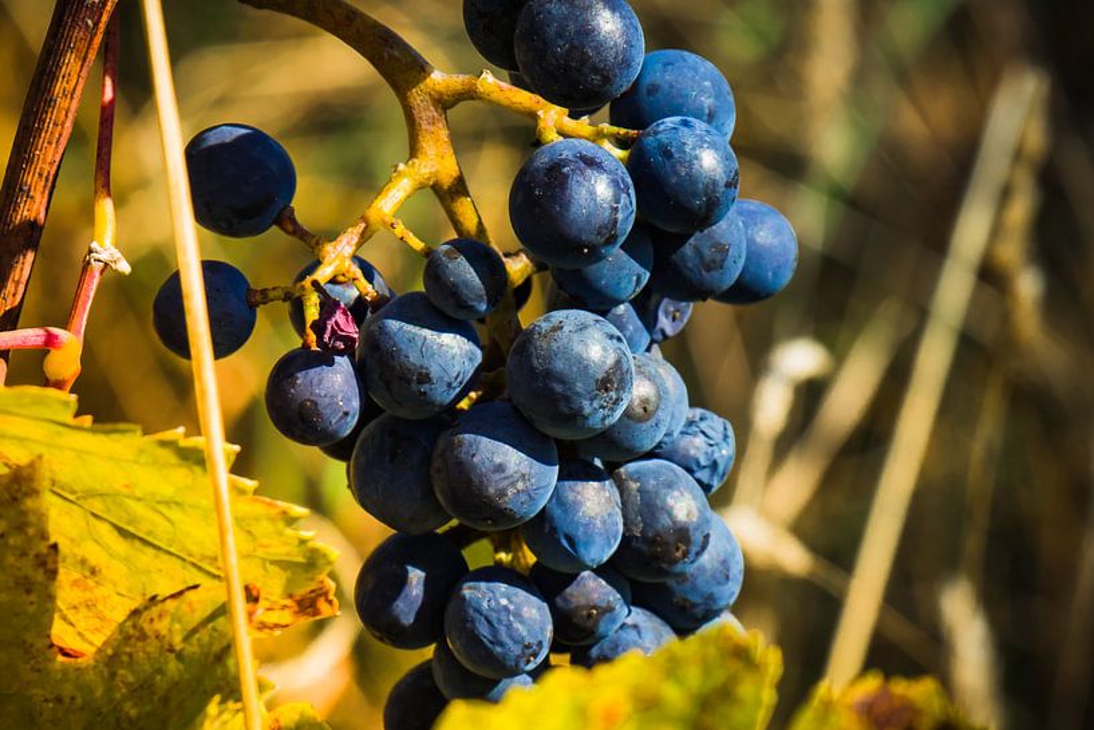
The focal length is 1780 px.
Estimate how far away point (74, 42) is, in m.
0.194
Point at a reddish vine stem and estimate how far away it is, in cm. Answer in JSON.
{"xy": [101, 188], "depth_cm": 20.2}
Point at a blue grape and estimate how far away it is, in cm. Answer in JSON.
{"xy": [572, 204], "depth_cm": 19.5}
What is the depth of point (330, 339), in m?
0.200
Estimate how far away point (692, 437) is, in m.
0.219
